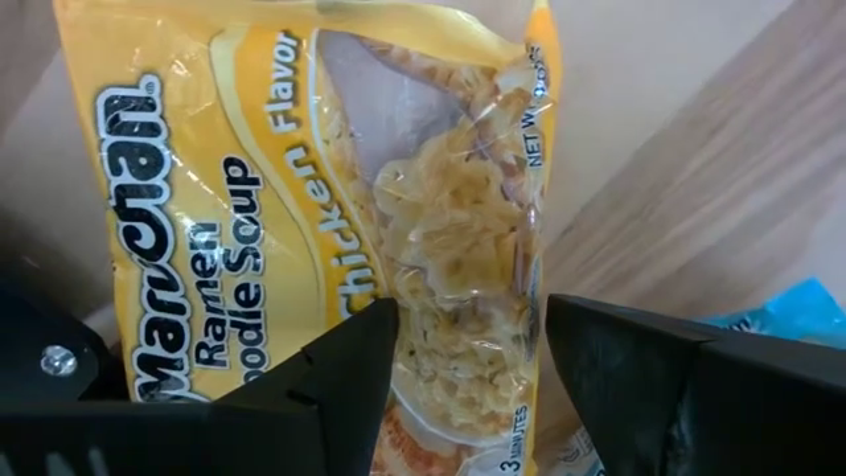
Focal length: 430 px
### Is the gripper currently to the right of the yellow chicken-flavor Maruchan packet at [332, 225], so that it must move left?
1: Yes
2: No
1

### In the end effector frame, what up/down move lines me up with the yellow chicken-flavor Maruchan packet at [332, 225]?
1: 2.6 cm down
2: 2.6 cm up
2

